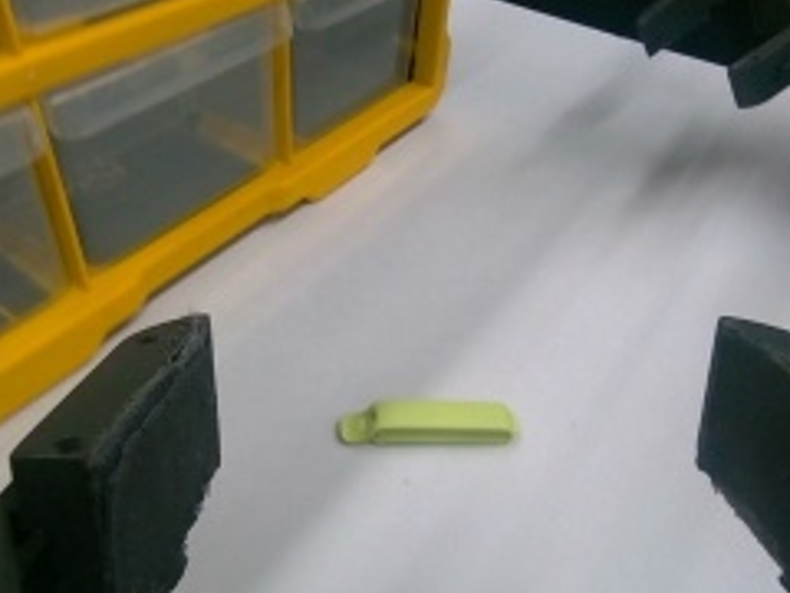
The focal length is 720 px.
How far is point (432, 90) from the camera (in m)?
0.431
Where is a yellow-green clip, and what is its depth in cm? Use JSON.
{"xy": [426, 423], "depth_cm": 26.9}
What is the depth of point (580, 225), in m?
0.385
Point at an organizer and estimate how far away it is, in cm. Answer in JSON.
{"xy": [159, 74], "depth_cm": 25.9}
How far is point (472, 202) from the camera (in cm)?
39.2
